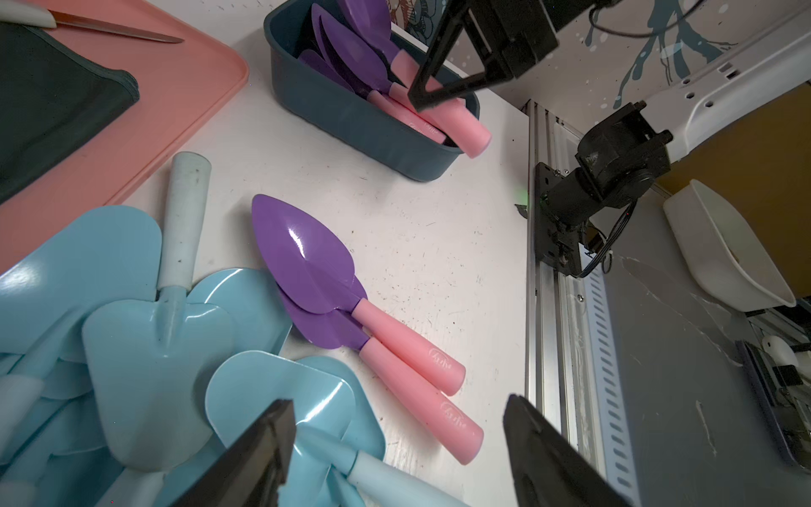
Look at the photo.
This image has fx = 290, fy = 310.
Compute the up-down displacement of the dark blue oblong storage box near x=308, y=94 from the gripper's pointing axis in the end effector's frame.
[A] 3 inches down [B] 3 inches up
[B]
The gripper must shift which way to line up with the dark blue oblong storage box, left or right?
[A] left [B] right
[A]
Can you tell how far the dark blue oblong storage box is from the camera?
[A] 48 inches [B] 11 inches [C] 23 inches
[B]
